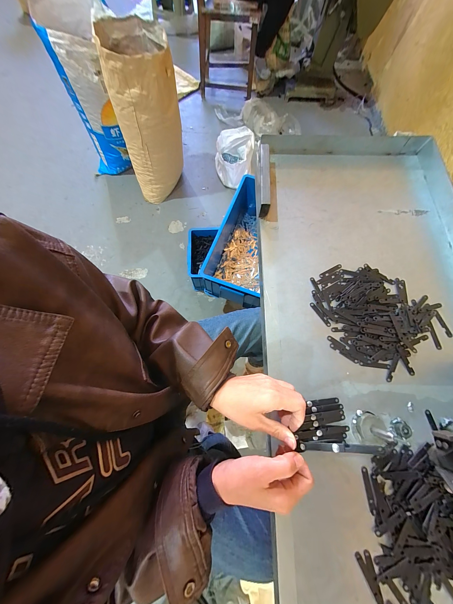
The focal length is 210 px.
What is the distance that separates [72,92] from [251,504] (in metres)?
1.792

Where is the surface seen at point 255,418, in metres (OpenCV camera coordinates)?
(0.035, 0.142, 0.251)

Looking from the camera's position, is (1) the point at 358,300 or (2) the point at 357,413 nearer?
(2) the point at 357,413

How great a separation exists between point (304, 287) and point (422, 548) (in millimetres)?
388

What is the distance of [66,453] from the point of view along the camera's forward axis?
176 mm

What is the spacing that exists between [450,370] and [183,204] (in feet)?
5.116

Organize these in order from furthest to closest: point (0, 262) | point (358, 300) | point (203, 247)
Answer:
1. point (203, 247)
2. point (358, 300)
3. point (0, 262)

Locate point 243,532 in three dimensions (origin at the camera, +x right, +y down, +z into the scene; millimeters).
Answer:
(34, 453, 404)

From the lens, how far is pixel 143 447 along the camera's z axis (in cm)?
25.8

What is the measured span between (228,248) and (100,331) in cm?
94.8

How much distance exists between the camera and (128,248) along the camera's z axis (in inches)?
54.59

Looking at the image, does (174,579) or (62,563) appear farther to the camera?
(174,579)

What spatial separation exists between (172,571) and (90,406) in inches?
7.59

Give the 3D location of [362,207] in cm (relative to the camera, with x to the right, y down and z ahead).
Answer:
(30.4, -21.1, 45.8)

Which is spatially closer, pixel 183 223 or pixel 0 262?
pixel 0 262

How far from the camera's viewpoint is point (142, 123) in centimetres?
105.5

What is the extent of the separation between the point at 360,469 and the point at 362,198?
520 millimetres

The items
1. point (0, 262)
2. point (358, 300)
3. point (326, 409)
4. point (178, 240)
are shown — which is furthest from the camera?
point (178, 240)

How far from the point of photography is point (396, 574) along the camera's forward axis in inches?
10.40

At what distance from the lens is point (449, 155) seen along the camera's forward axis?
126.8 centimetres

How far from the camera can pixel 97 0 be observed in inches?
38.10

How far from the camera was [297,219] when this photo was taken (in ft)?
1.464

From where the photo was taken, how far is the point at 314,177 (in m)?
0.485
